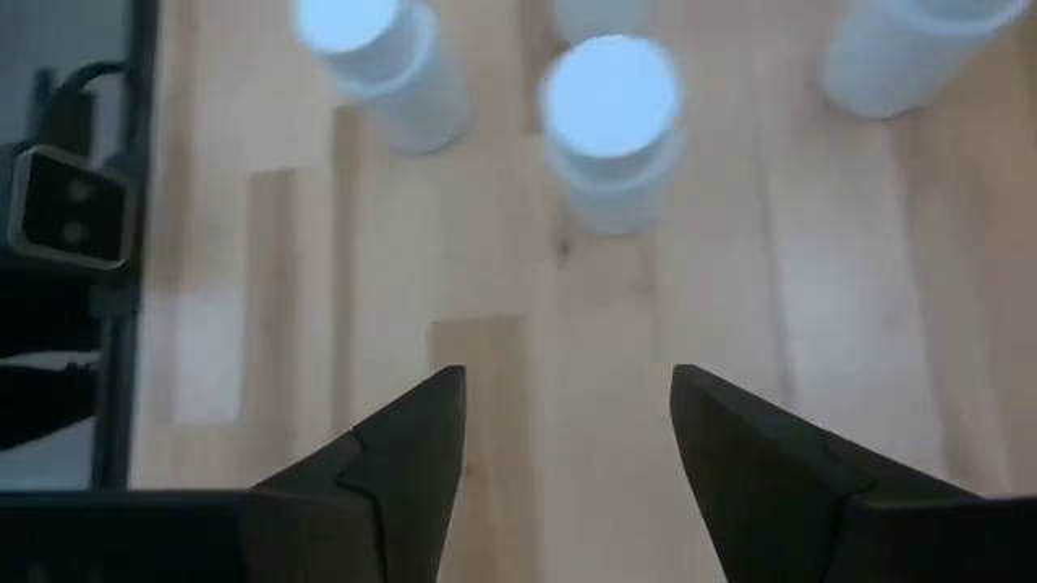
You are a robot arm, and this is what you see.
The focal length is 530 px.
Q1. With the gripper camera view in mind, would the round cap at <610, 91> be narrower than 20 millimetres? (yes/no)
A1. No.

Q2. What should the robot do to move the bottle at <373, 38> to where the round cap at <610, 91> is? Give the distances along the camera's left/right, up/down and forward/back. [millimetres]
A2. 68 millimetres to the right, 23 millimetres down and 18 millimetres back.

